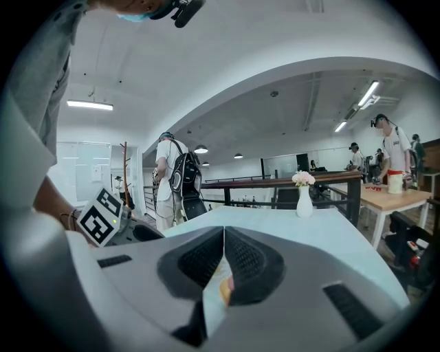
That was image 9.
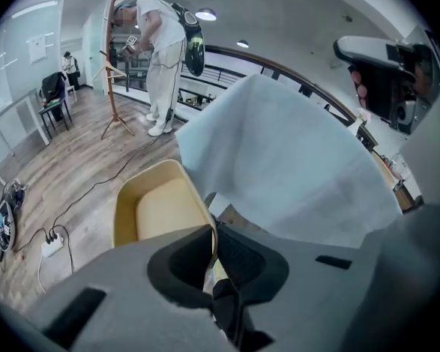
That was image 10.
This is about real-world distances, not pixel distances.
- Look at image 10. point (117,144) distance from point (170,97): 687 mm
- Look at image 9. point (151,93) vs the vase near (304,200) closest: The vase near (304,200)
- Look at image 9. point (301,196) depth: 555 mm
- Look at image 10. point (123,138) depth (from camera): 888 mm
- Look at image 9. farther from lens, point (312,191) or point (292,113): Point (292,113)
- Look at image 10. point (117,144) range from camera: 825 mm
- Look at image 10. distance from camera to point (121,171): 701 mm
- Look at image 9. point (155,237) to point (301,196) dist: 740 mm
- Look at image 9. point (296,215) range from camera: 583 mm
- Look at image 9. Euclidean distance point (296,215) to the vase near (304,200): 123 mm
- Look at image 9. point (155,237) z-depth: 203 mm
